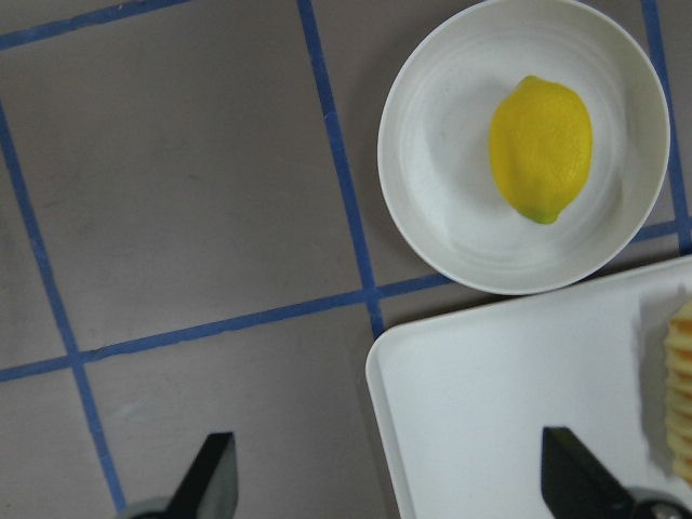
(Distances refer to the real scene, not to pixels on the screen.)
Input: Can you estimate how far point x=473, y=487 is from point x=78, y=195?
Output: It's about 38 centimeters.
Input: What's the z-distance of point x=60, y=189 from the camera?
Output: I'd say 37 centimeters.
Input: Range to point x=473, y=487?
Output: The camera is 41 centimeters from point x=473, y=487.
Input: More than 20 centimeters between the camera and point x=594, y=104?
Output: yes
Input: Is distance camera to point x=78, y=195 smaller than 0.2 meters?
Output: no
